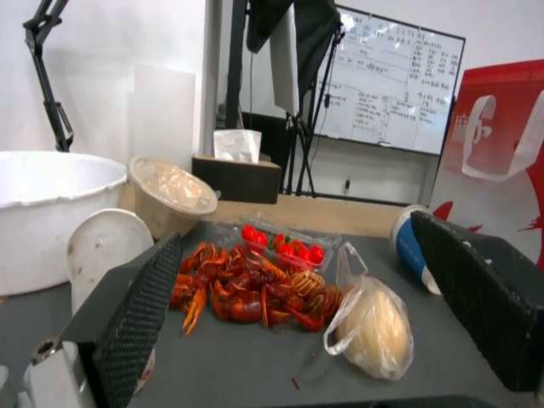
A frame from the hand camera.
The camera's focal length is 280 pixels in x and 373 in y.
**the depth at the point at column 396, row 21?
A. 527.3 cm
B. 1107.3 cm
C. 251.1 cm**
C

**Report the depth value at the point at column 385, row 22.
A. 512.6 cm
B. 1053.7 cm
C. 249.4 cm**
C

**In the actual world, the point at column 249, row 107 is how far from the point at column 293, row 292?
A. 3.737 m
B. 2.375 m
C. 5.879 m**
B

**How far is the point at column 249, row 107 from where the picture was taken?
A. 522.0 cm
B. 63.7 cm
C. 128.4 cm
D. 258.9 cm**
D

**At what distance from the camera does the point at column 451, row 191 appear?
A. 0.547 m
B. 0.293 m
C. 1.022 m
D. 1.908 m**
A

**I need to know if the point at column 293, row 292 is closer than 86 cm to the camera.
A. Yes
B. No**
A

